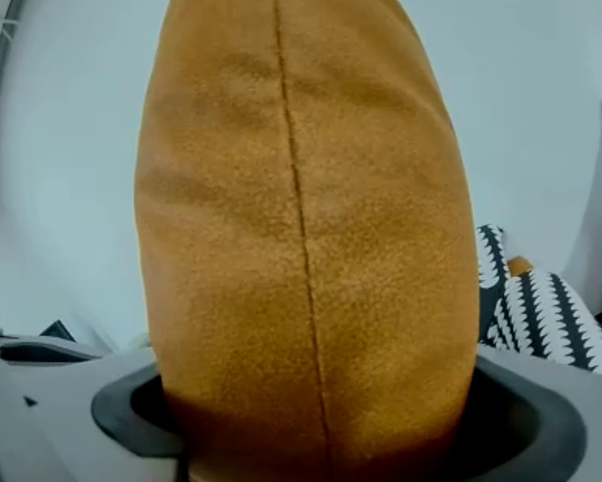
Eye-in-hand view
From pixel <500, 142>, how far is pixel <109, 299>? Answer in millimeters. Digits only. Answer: 1793
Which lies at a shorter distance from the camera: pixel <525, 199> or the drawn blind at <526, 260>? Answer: Drawn blind not found.
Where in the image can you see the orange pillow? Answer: <305, 220>
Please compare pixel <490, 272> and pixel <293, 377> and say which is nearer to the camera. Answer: pixel <293, 377>
